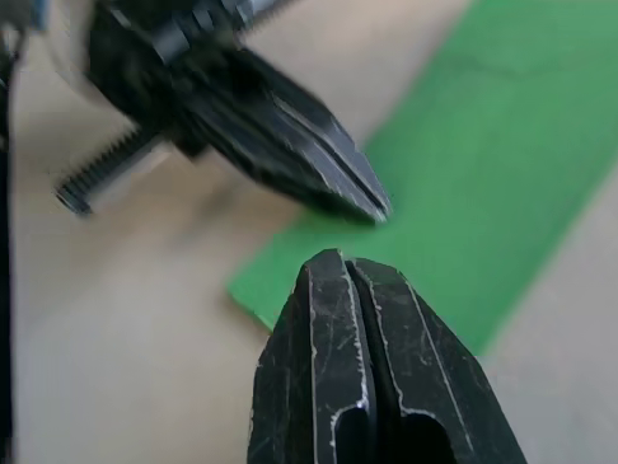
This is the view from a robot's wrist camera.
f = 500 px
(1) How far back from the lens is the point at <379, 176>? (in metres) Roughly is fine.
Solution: The camera is 0.16m from the point at <379, 176>.
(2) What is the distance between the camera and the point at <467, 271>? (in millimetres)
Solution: Roughly 126mm.
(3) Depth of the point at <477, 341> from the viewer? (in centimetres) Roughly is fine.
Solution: 11cm, roughly.
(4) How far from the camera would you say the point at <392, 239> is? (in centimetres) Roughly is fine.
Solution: It's roughly 14cm from the lens.
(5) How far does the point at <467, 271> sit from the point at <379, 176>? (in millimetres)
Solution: They're about 45mm apart.
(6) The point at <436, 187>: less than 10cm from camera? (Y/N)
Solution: N
